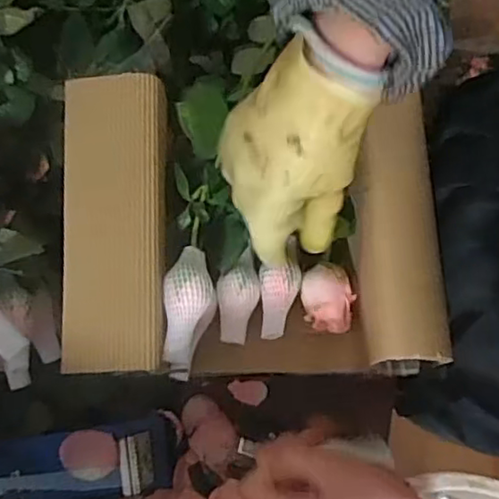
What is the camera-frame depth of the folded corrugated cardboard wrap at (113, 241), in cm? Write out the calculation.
Edge pixels: (115, 74), (113, 373)
Real span parallel to the image plane ≈ 21.2 cm
Span in the image = √((115 − 113)² + (373 − 74)²) = 299 px
Focal length ≈ 620 px
Distance from the camera = focal length × real span ÷ span in the image = 620 × 21.2 ÷ 299 = 44.0 cm
